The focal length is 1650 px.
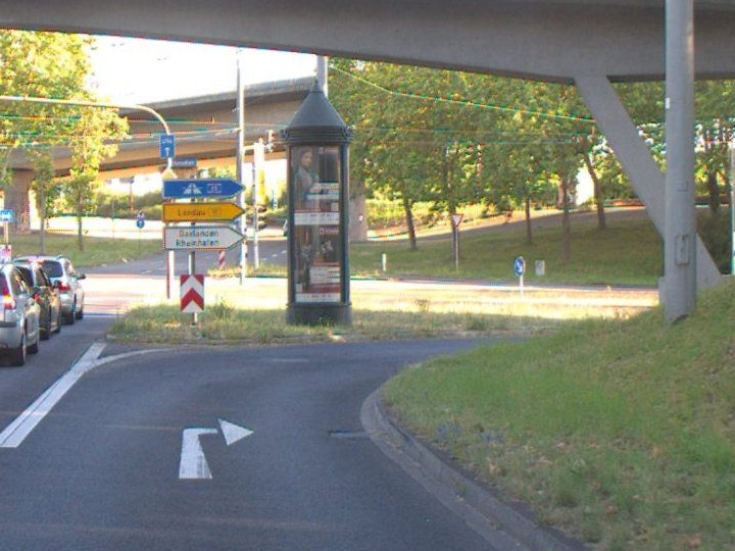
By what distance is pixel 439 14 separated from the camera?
95.3 feet

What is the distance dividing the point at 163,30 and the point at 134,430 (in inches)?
637

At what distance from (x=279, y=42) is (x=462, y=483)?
1910cm

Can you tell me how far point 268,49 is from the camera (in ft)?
101

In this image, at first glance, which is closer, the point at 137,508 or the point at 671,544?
the point at 671,544

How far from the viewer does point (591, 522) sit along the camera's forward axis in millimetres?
8578

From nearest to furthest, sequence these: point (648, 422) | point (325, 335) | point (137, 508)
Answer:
point (137, 508) < point (648, 422) < point (325, 335)

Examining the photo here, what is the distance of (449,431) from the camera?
12.6 meters

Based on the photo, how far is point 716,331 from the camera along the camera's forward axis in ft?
57.5

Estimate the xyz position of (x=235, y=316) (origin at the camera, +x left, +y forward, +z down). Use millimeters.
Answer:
(3132, 38940, 938)

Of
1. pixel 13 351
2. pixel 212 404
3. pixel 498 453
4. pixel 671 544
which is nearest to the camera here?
pixel 671 544

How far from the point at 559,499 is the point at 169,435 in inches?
224

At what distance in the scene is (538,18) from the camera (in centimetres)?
2876

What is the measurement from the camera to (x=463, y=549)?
881 centimetres

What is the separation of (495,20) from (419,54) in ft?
4.65

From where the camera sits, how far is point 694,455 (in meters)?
11.1

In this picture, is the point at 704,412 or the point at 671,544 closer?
the point at 671,544

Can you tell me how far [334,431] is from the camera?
49.5ft

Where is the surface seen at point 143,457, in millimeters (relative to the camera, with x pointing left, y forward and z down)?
(1716, 12566, 1333)

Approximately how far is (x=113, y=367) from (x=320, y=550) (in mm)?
15217

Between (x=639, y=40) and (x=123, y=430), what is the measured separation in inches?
639

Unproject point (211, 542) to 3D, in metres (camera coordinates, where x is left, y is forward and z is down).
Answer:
(0.83, 8.75, 1.35)

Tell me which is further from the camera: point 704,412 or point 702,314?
point 702,314
